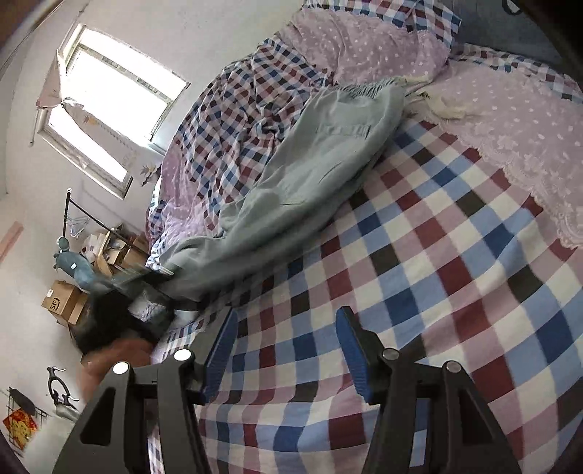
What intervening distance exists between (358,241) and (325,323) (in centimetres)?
8.9

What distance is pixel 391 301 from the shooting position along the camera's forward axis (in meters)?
0.164

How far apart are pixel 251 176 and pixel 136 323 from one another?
0.451 m

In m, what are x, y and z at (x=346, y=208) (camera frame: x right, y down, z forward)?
(0.071, -0.054, 0.261)

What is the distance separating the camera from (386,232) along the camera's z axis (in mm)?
201

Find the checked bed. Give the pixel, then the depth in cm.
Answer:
(438,278), 14.2 cm

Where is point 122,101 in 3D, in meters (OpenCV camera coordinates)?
(-1.049, -0.965, 0.882)

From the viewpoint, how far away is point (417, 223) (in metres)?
0.179

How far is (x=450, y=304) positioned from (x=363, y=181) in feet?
0.621

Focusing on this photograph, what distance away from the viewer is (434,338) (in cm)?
11.9

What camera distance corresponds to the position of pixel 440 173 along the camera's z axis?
18.2 centimetres

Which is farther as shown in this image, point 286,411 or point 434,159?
point 434,159

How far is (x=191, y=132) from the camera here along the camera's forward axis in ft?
2.272

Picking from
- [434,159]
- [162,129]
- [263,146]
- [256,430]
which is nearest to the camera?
[256,430]

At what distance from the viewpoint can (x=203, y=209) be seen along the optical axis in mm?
642

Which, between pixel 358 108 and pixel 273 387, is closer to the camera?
pixel 273 387

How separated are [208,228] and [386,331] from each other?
0.555m

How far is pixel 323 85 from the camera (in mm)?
446
